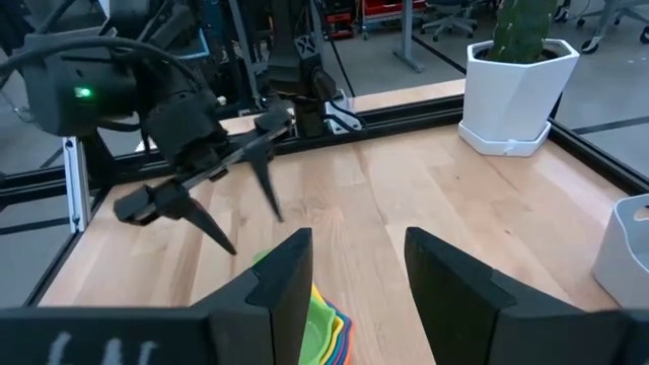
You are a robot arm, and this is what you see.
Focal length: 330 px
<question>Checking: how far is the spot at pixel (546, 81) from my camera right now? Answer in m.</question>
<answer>Its depth is about 0.400 metres.</answer>
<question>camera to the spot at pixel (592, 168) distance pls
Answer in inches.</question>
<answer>It's roughly 17.0 inches from the lens.</answer>
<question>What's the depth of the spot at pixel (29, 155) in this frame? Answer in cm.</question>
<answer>It's roughly 244.4 centimetres from the lens.</answer>
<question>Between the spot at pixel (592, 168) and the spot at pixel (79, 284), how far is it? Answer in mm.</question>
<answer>~662 millimetres</answer>
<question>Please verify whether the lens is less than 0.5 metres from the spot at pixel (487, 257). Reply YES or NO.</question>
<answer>YES.</answer>
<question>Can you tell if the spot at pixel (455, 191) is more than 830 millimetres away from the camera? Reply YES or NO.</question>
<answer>NO.</answer>
